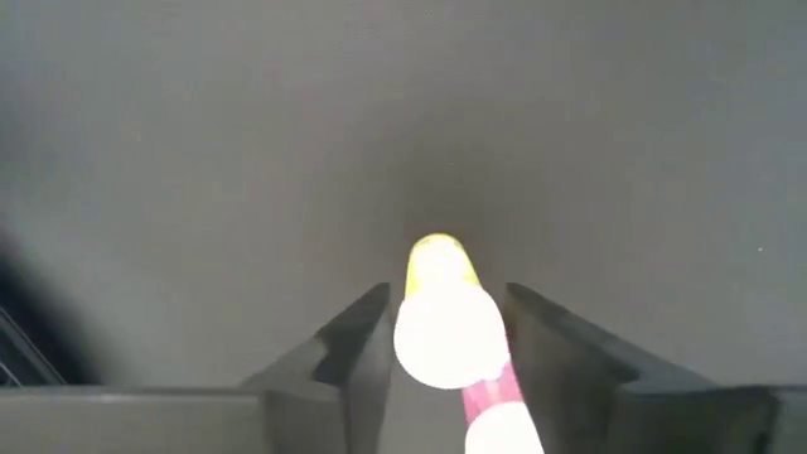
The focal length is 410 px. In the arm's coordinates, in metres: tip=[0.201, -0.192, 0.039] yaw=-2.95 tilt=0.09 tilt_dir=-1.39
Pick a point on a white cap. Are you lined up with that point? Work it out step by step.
White cap: at (447, 322)
Spot straight below the gripper: (444, 302)
Gap right in the image ≈ -0.001 m
Gap up in the image ≈ 0.002 m
Image right, in the arm's axes = (cos(yaw), sin(yaw)) = (cos(-2.95), sin(-2.95)) = (-0.982, -0.190)
Image up, in the arm's axes = (-sin(yaw), cos(yaw)) = (0.190, -0.982)
Move = gap right × image right + gap up × image up = -0.001 × (-0.982, -0.190) + 0.002 × (0.190, -0.982) = (0.001, -0.002) m
Target = tip + move = (0.201, -0.192) + (0.001, -0.002) = (0.202, -0.194) m
Length of the move = √(0.001² + (-0.002)²) = 0.002 m
Lined up (within 0.02 m)? 0.002 < 0.02, so yes
